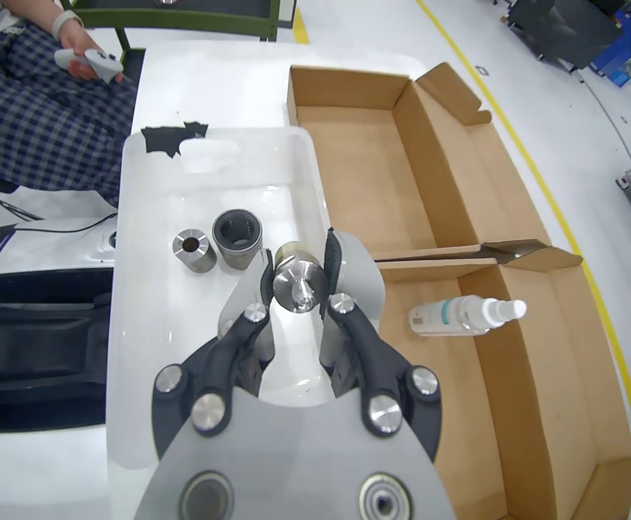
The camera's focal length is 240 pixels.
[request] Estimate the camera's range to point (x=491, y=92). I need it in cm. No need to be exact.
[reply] 176
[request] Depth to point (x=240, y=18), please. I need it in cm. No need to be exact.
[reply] 72
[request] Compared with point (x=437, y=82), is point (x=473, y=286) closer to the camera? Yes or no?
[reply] yes
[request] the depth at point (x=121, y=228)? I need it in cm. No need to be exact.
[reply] 20
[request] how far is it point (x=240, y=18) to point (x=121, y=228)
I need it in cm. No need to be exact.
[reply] 91
